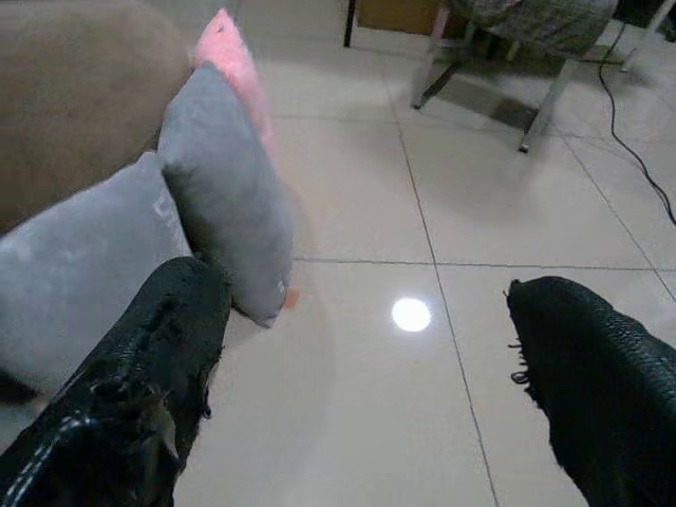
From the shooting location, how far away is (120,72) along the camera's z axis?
0.609 meters

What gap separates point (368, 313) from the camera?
0.868 m

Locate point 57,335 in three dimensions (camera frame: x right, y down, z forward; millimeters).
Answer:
(-265, 80, 410)

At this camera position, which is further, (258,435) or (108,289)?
(258,435)

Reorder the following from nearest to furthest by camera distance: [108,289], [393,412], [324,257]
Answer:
[108,289], [393,412], [324,257]

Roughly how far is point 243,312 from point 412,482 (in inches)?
16.44

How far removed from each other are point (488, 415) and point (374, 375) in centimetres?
21.5

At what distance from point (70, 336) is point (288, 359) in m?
0.425

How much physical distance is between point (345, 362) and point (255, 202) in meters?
0.348

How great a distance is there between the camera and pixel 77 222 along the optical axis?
1.410 ft

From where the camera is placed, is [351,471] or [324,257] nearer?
[351,471]

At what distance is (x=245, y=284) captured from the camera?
2.362 ft

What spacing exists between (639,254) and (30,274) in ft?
4.003

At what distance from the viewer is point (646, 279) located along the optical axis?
3.287 ft

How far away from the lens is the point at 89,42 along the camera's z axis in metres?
0.634

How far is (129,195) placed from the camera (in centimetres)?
47.1

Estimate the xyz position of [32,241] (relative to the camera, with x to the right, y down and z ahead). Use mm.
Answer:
(-284, -9, 403)

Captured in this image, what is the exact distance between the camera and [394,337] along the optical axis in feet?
2.763

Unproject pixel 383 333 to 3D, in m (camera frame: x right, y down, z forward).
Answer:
(0.094, 0.162, 0.846)

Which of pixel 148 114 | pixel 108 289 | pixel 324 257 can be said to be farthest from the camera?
pixel 324 257

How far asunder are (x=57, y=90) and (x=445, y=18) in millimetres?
1001

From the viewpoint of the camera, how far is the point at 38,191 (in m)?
0.472
